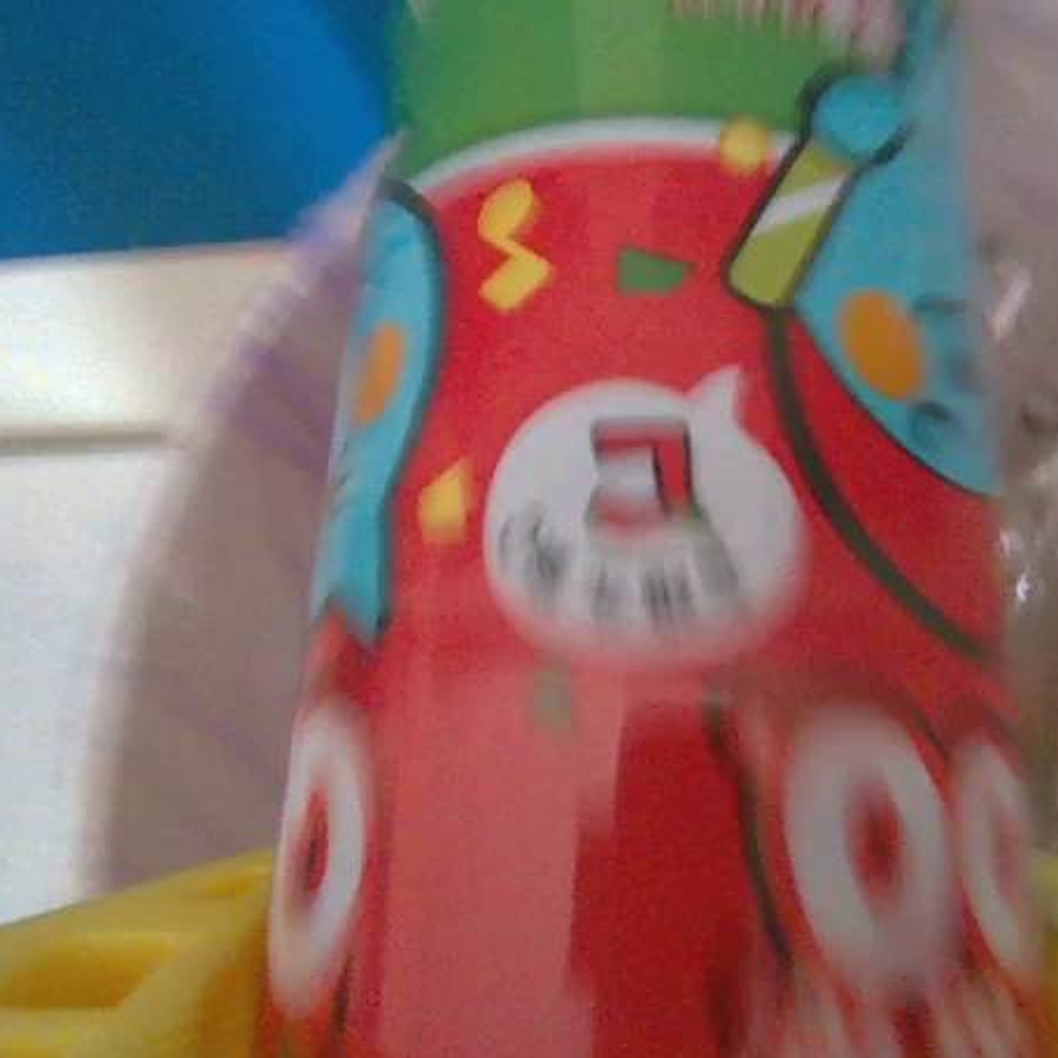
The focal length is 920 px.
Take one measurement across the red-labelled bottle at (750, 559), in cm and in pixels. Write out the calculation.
Real span: about 5.6 cm
Edges: (320, 559), (998, 559)
Apparent span = 998 - 320 = 678 px
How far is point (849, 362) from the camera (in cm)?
7.2
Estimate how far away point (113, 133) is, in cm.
33.7
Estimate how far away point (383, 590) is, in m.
0.071
